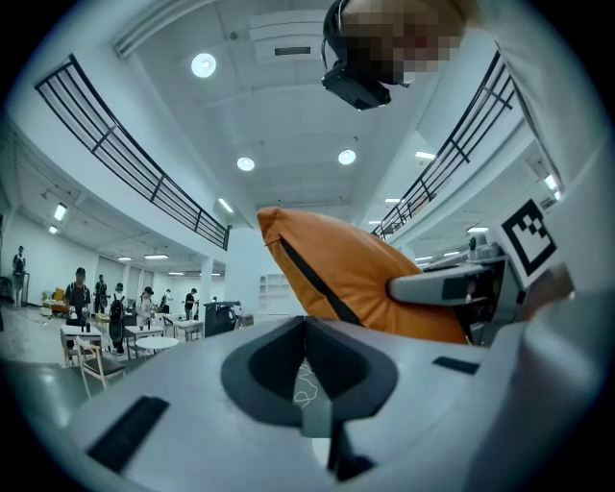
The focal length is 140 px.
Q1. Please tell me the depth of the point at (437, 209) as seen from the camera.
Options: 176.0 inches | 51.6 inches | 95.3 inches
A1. 95.3 inches

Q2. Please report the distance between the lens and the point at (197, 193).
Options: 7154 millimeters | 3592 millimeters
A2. 3592 millimeters

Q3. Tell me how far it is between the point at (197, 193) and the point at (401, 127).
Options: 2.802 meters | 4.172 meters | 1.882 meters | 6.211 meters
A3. 6.211 meters

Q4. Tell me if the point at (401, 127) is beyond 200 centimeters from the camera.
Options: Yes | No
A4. Yes

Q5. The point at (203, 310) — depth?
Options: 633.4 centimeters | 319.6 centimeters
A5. 319.6 centimeters

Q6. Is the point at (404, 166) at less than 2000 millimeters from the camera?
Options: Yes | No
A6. No

